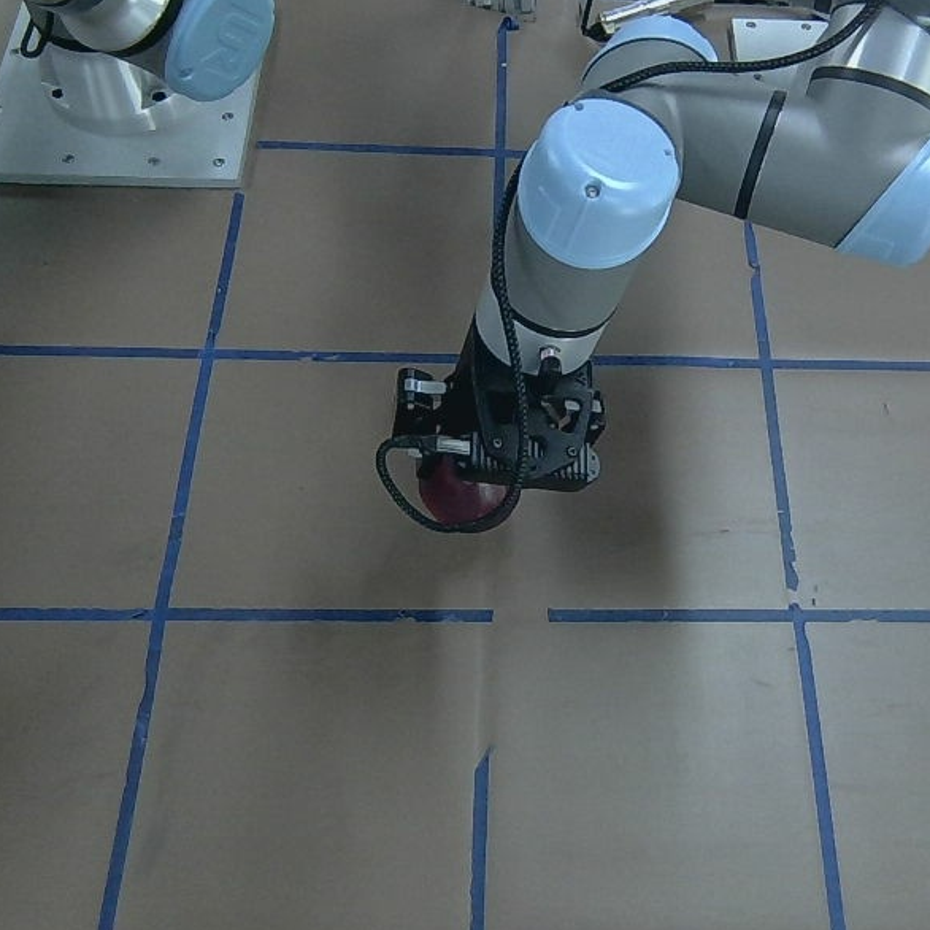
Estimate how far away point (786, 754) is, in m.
0.81
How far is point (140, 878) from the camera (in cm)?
74.7
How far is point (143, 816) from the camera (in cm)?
76.8
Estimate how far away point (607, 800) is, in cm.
79.0
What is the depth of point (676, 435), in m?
0.94
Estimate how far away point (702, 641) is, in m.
0.85
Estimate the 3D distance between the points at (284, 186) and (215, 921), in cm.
64.8
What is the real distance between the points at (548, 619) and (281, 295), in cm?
39.1
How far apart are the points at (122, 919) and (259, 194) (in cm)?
63.6
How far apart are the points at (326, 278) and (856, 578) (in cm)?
53.5
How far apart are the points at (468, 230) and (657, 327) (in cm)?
20.3
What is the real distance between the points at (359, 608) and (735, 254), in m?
0.48
